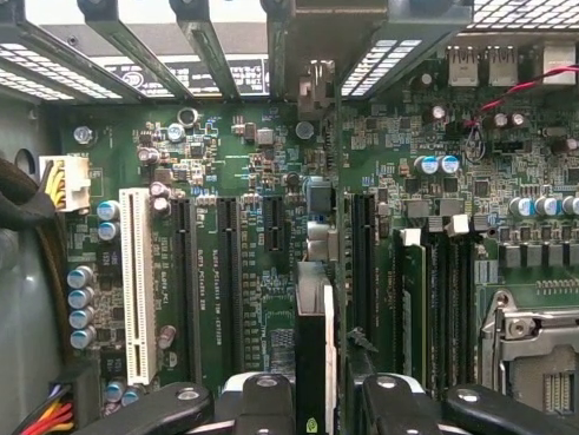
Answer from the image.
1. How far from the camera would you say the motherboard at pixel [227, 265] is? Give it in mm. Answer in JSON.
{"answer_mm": 214}
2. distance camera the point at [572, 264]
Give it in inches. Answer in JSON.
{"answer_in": 8.7}
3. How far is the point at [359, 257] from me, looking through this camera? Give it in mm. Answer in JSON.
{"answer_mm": 213}
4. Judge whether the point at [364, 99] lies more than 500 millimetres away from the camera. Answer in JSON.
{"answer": false}
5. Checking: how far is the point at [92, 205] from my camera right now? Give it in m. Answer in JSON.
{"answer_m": 0.211}
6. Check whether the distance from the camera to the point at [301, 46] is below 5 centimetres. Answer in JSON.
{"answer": false}
